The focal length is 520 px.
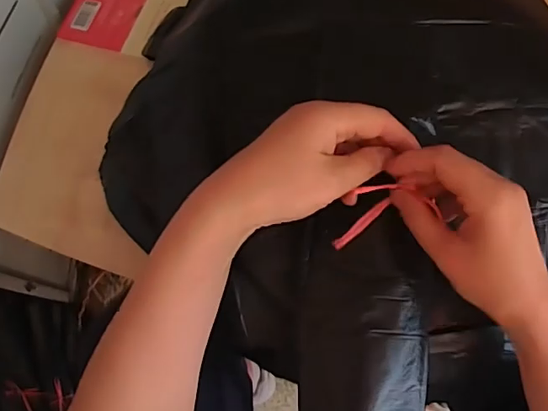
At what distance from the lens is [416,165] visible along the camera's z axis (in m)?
0.317

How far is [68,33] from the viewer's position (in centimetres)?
59.0

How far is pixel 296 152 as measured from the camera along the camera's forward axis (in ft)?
0.998

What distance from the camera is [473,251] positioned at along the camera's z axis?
0.293 meters

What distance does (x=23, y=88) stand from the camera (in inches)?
23.85

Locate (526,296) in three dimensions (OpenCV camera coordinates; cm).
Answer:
(14.7, 5.7, 27.9)

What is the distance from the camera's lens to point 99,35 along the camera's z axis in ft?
1.913

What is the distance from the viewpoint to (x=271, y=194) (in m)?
0.299

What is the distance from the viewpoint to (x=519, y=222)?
283 mm

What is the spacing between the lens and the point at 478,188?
0.285m
